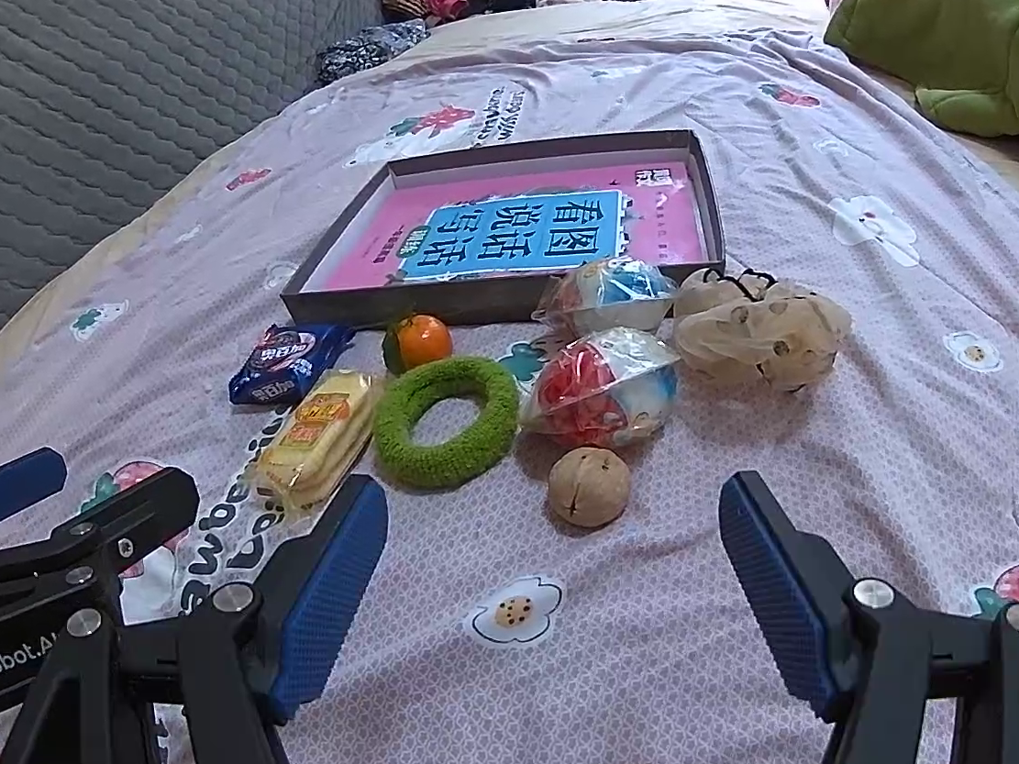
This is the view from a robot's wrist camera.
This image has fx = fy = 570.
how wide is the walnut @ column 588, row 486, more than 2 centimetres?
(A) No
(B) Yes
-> B
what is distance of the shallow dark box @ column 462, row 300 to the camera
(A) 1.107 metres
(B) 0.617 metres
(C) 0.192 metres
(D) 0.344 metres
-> D
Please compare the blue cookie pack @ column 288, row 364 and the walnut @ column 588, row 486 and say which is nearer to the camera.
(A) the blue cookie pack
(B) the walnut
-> B
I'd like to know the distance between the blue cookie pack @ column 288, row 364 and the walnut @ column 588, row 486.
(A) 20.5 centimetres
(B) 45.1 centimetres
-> A
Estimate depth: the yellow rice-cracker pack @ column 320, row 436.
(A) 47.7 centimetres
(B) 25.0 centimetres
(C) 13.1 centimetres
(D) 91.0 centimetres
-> B
